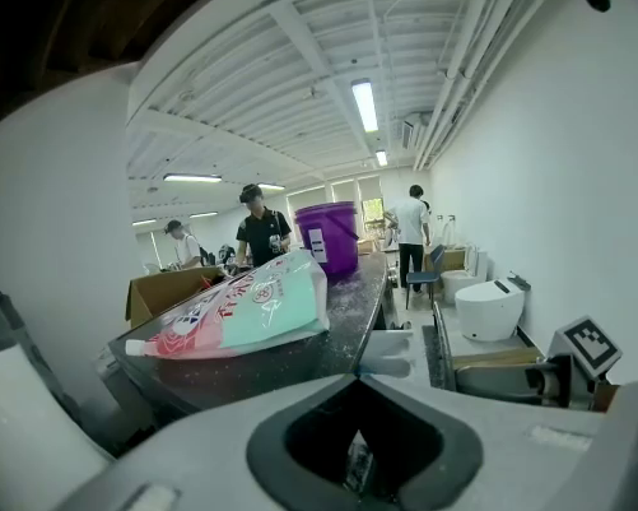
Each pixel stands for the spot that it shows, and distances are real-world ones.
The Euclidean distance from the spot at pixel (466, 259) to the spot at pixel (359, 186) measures 3.20 metres.
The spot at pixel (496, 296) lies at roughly 1.18 metres from the camera.
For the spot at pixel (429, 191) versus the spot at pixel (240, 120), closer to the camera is the spot at pixel (240, 120).
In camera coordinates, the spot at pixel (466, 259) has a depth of 2.10 metres.
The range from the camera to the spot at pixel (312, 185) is 4.77 metres.
